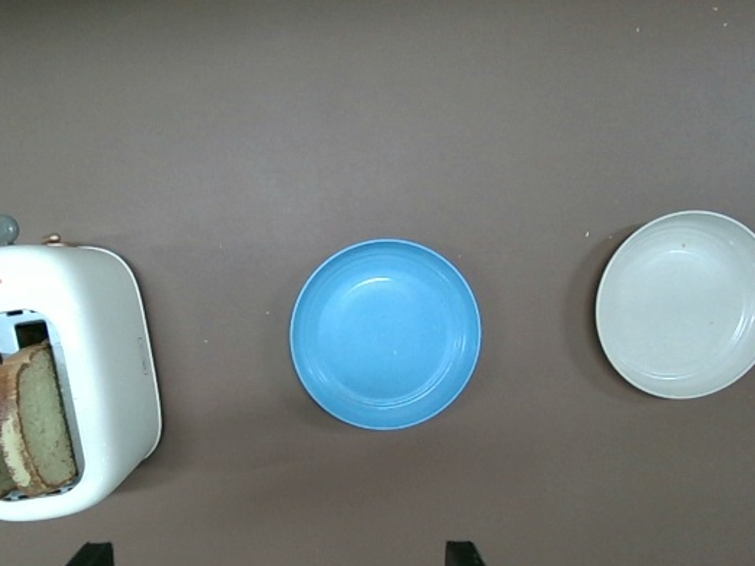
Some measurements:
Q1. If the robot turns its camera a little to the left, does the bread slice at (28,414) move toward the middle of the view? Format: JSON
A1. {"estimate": "yes"}

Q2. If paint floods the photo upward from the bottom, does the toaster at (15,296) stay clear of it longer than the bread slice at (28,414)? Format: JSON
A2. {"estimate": "yes"}

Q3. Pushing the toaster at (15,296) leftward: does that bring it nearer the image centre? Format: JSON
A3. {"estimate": "no"}

